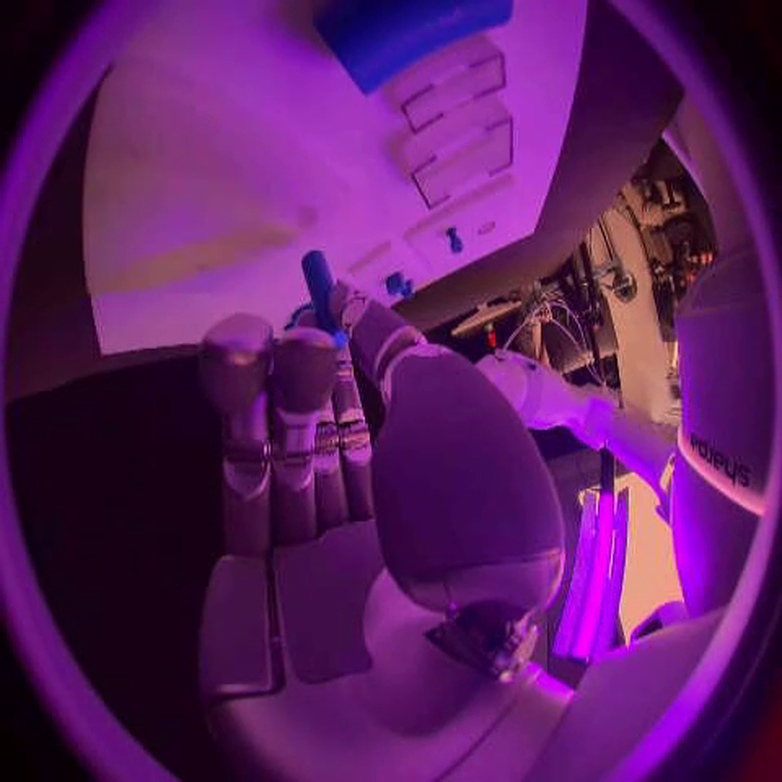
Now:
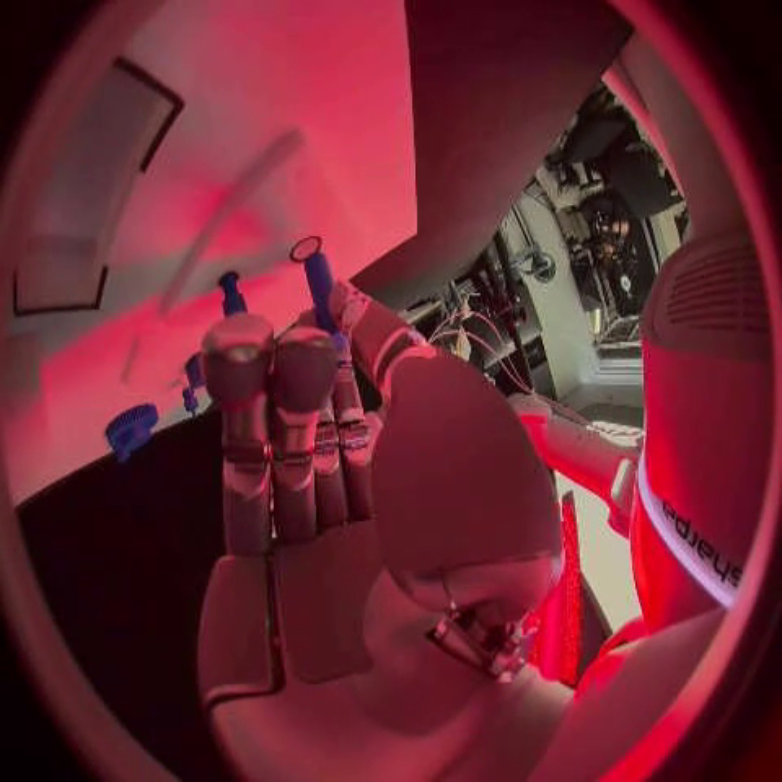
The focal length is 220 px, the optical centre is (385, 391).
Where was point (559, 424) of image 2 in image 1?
[622, 414]
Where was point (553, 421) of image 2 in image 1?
[618, 413]
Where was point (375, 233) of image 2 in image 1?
[512, 228]
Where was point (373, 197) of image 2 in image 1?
[520, 209]
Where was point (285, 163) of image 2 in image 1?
[500, 186]
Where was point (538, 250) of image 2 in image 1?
[620, 265]
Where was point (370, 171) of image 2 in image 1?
[525, 196]
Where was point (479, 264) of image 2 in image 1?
[566, 269]
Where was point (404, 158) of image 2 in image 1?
[540, 192]
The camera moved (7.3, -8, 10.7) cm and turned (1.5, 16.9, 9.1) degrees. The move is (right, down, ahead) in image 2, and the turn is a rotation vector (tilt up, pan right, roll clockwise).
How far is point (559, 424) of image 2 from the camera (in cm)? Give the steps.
Match in image 1: (622, 414)
Lens distortion: too large to triangulate
Estimated depth ≈ 36.6 cm
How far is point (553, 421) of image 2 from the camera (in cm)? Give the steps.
Match in image 1: (618, 413)
Lens distortion: too large to triangulate
Estimated depth ≈ 38.0 cm
